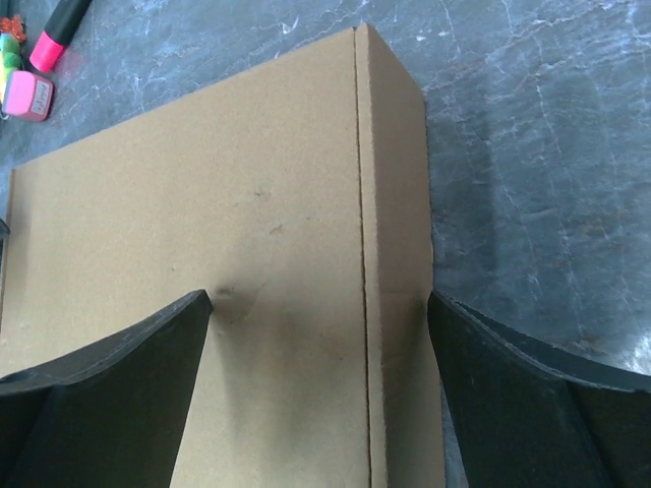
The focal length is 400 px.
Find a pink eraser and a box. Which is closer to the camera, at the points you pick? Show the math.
Pink eraser: pixel (27, 92), depth ≈ 36.0 cm
Box: pixel (270, 190), depth ≈ 14.2 cm
Comparison: 14.2 < 36.0
Closer: box
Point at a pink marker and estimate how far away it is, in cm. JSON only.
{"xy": [66, 17], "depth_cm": 35.0}
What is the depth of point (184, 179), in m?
0.166
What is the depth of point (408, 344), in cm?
13.4
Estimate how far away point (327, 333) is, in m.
0.126
